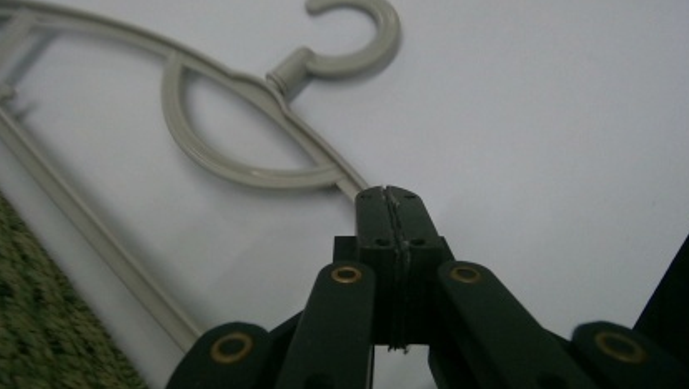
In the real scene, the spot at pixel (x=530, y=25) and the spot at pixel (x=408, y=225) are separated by 6.4 in, point to point.
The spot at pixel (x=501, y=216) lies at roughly 5.9 in from the camera.
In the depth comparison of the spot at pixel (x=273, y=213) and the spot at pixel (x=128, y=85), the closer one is the spot at pixel (x=273, y=213).
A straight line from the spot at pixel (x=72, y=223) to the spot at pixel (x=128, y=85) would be 3.2 in long.
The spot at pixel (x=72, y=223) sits 6.7 in from the camera.
